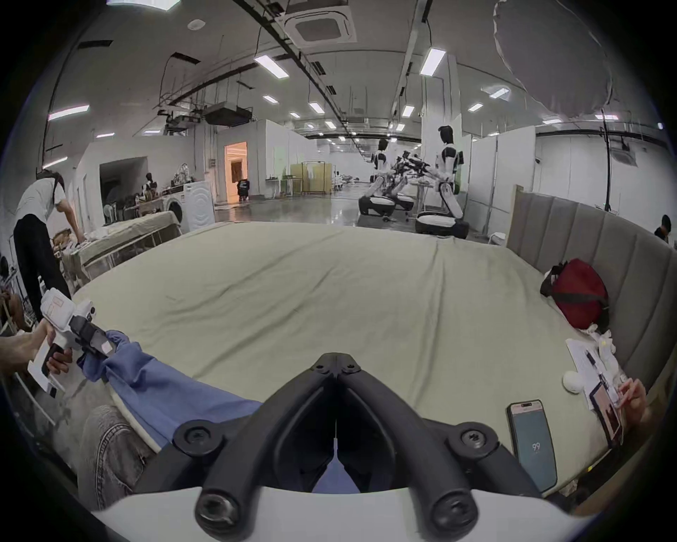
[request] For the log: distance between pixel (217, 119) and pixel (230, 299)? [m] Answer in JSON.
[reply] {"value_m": 7.70}
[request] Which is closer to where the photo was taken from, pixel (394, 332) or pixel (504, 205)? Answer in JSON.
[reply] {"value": "pixel (394, 332)"}
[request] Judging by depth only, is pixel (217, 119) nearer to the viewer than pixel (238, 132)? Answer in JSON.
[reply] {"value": true}
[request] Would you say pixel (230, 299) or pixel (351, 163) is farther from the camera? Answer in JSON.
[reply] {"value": "pixel (351, 163)"}
